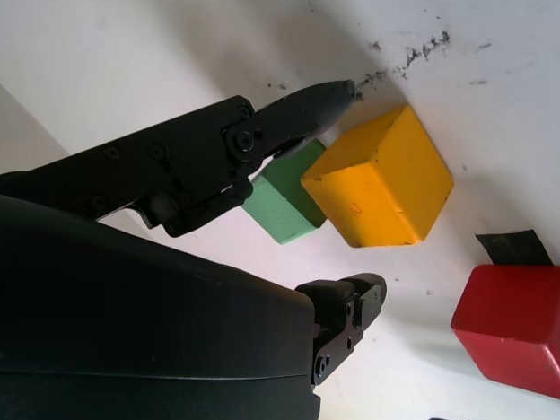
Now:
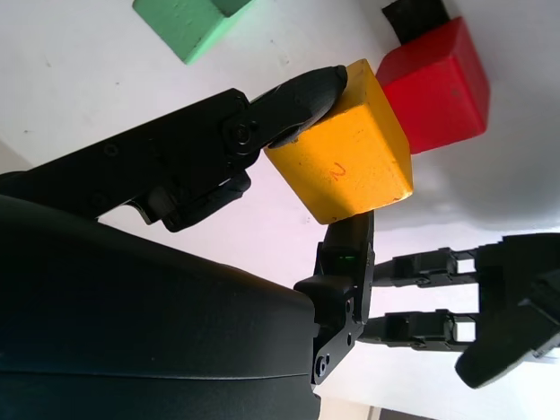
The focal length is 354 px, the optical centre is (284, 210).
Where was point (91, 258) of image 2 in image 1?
on the gripper
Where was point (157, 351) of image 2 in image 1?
on the gripper
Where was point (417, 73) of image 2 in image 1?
[511, 342]
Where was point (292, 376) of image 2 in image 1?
on the gripper
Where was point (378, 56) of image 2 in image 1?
[469, 264]
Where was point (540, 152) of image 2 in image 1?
out of view
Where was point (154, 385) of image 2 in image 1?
on the gripper
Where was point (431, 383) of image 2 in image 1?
out of view
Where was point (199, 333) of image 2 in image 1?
on the gripper
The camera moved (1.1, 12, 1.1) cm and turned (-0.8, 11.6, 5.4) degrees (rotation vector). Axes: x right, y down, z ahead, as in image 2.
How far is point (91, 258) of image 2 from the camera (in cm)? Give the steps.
In image 1: it moves with the camera, so can't triangulate
Depth by eye ≈ 5.2 cm
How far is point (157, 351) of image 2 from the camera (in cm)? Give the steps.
In image 1: it moves with the camera, so can't triangulate
Depth by eye ≈ 5.8 cm
